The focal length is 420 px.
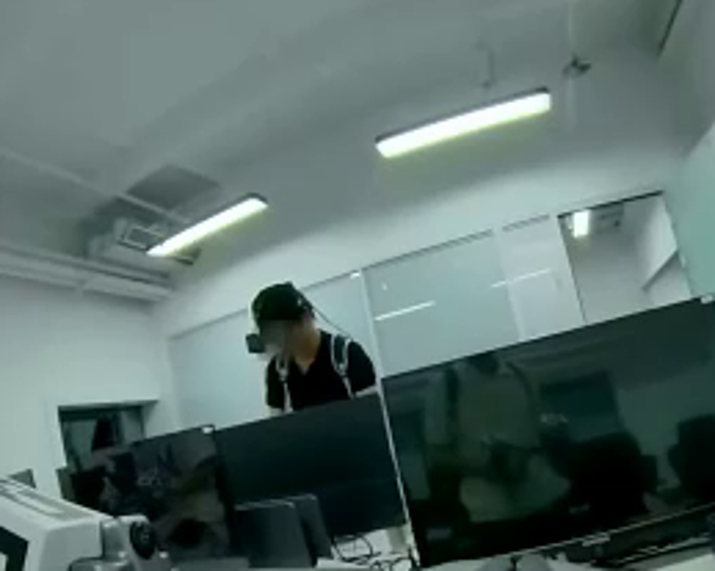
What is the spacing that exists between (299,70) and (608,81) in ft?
8.581

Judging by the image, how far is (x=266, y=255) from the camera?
14.153 ft

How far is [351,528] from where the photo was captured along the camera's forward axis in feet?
3.569

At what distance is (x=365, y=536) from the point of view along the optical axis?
1128mm

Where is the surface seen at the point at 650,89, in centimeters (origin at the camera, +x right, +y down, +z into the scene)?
(243.1, -189.6, 298.9)

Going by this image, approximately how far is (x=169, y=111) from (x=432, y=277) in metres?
2.460

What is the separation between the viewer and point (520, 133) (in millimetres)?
3427

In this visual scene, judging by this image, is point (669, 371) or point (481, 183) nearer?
point (669, 371)

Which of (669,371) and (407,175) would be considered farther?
(407,175)

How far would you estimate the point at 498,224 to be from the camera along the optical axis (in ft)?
11.070

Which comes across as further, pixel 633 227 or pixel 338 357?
pixel 633 227

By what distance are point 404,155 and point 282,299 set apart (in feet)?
8.575

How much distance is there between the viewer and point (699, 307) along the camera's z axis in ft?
1.771

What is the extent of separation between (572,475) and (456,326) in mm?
2870

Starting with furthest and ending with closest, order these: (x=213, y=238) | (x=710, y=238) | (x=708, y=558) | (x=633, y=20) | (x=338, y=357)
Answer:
(x=213, y=238), (x=633, y=20), (x=710, y=238), (x=338, y=357), (x=708, y=558)

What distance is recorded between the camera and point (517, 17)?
2.752 metres

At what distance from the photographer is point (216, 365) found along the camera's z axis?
4.398 metres

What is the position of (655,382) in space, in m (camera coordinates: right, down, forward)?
(0.471, 0.152, 0.540)

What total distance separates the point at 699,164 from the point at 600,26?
1540mm

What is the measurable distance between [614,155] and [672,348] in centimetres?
321.6

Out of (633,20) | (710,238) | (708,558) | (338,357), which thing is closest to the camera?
(708,558)

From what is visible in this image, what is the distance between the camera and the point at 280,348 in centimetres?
166.1

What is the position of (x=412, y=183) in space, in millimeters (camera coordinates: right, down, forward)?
(460, -915, 3762)
